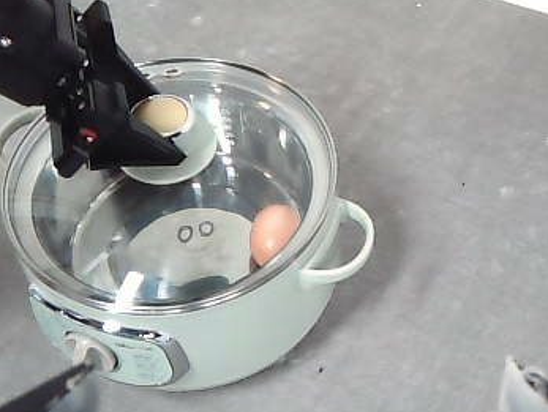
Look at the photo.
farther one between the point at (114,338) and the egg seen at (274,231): the egg seen at (274,231)
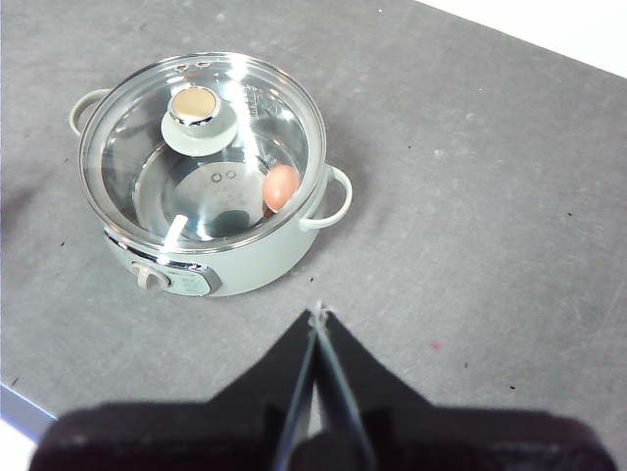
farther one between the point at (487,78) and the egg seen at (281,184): the point at (487,78)
